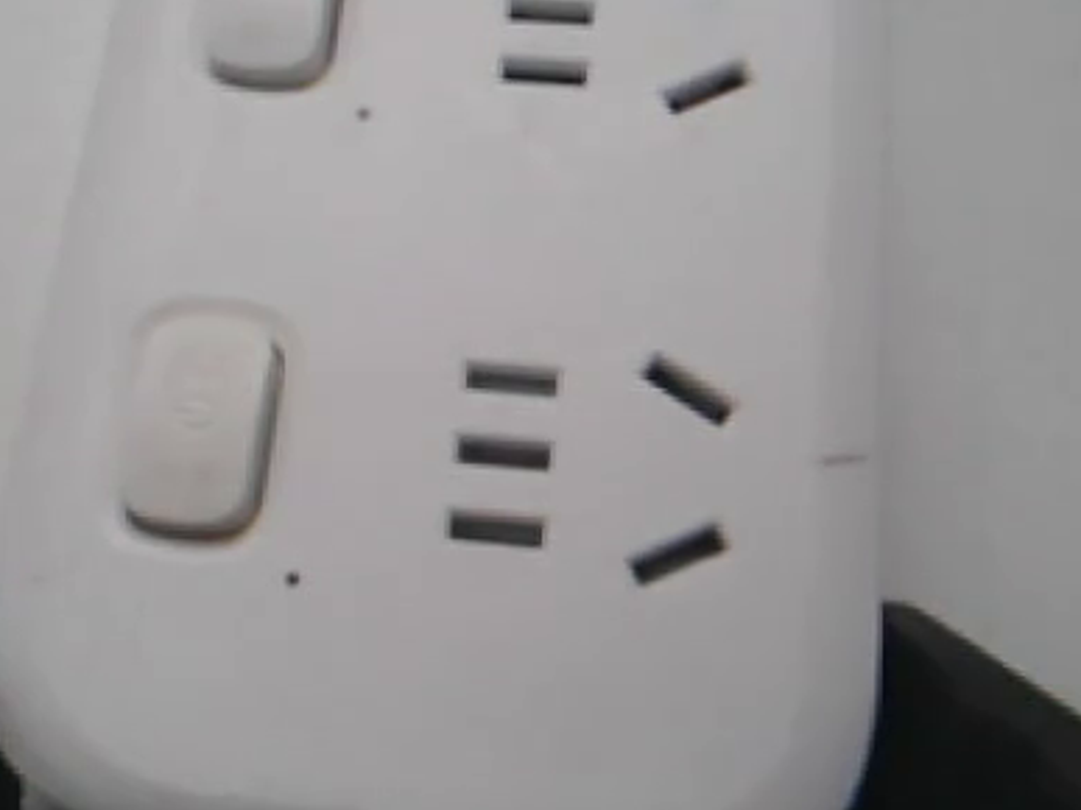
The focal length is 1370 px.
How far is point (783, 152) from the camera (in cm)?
10.5
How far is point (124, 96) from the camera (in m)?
0.111
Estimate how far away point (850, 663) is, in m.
0.093
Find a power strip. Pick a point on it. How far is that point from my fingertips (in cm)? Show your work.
Where the fingertips would meet: pixel (435, 765), depth ≈ 12.0 cm
Power strip: pixel (437, 532), depth ≈ 9.5 cm
Ahead = object depth − fingertip depth = 9.5 − 12.0 = -2.5 cm
Right of the fingertips ≈ 0.0 cm
Down from the fingertips ≈ -2.3 cm
Straight-line distance = √(ahead² + right² + down²) = √((-2.5)² + 0.0² + (-2.3)²) = 3.4 cm
